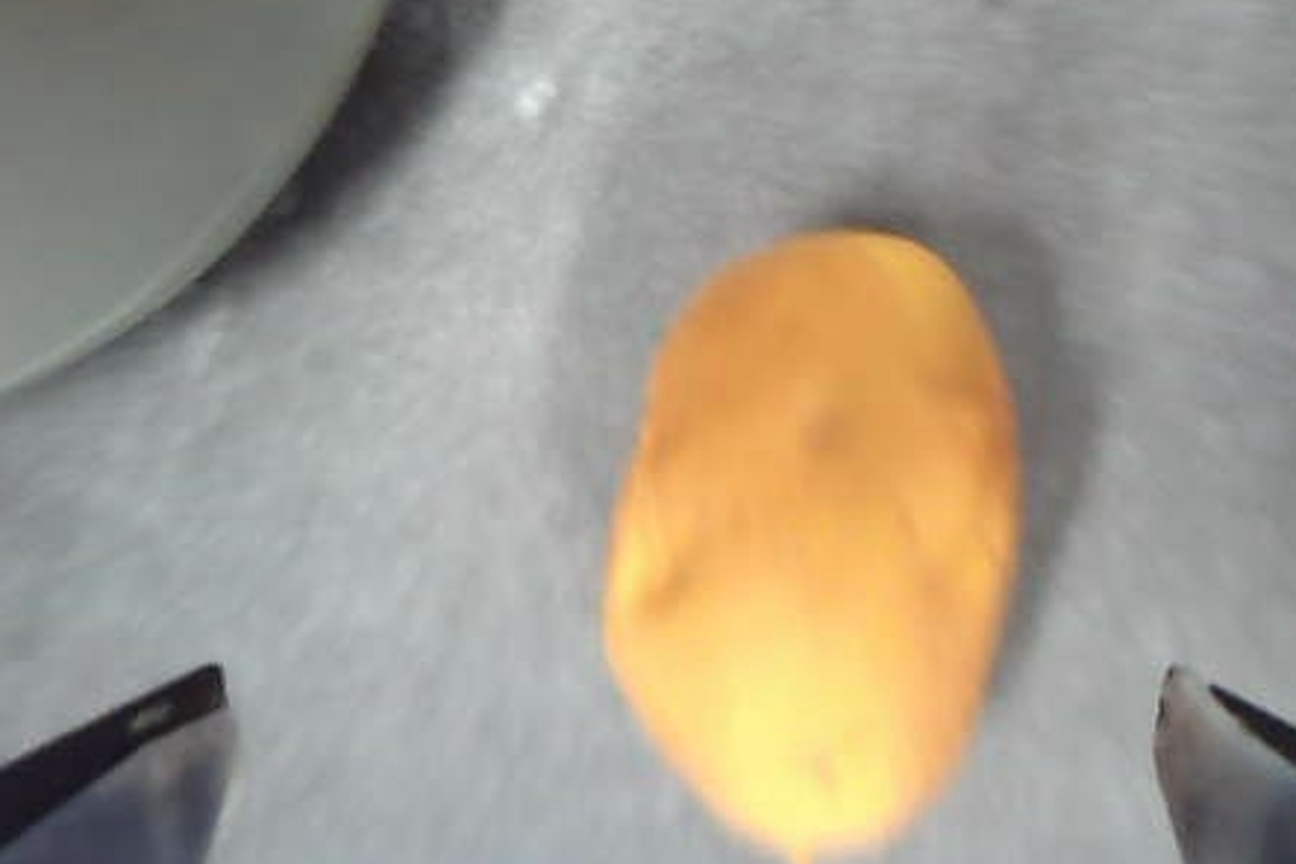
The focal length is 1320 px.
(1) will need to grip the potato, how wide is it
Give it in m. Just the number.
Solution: 0.060
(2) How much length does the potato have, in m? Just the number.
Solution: 0.092
